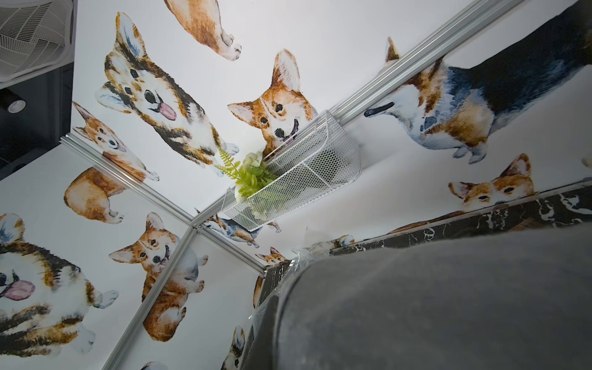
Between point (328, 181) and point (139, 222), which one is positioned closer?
point (328, 181)

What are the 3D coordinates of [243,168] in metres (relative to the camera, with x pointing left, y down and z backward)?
(0.107, -0.043, -0.502)

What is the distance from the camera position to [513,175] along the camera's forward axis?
1.531ft

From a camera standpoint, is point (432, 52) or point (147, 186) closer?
point (432, 52)

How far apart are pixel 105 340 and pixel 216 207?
0.49m

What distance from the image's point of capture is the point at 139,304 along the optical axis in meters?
0.72

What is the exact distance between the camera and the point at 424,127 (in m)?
0.45

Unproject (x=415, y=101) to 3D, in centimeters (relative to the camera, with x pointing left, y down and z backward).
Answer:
(-25.9, -16.3, -41.8)

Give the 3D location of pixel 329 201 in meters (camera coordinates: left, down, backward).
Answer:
(-0.135, 0.041, -0.671)

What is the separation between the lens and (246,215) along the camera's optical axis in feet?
1.91

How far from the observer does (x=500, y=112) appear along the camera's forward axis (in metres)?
0.40

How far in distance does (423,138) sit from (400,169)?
90mm

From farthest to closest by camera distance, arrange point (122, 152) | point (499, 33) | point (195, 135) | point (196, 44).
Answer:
point (122, 152)
point (195, 135)
point (196, 44)
point (499, 33)

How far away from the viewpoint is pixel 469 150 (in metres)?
0.46

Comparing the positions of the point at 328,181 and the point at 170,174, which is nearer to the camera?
the point at 328,181

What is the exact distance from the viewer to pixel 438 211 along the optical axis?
58.9 cm

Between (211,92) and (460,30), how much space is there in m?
0.49

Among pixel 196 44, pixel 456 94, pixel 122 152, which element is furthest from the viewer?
pixel 122 152

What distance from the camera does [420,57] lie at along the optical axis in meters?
0.34

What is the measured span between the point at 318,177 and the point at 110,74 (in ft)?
1.95

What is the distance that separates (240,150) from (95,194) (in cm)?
58.4

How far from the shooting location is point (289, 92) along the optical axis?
1.525 feet

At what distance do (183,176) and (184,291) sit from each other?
43.0 cm
